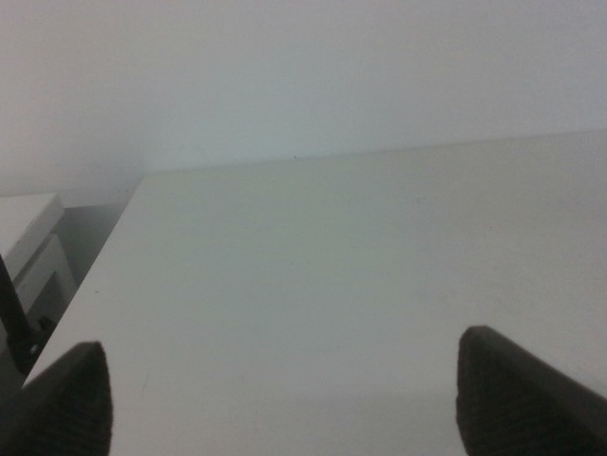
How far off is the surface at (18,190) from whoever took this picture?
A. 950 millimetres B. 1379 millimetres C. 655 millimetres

C. 655 millimetres

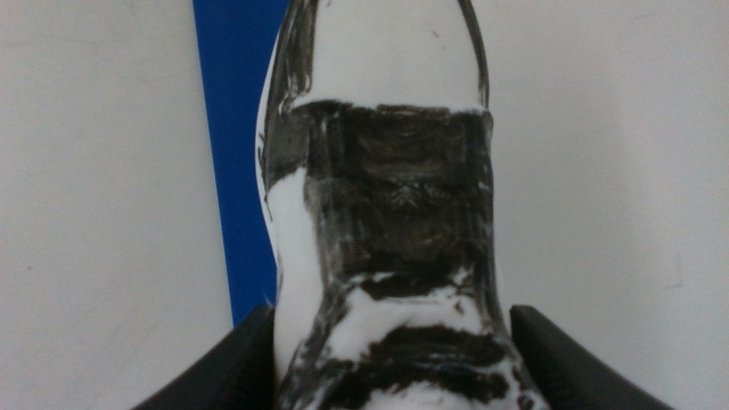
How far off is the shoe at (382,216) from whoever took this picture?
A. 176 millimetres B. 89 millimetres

B. 89 millimetres

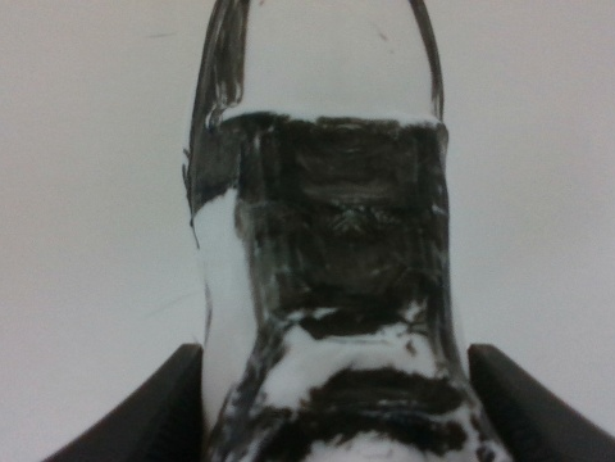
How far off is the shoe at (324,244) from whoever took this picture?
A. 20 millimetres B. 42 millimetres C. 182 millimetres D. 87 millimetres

D. 87 millimetres

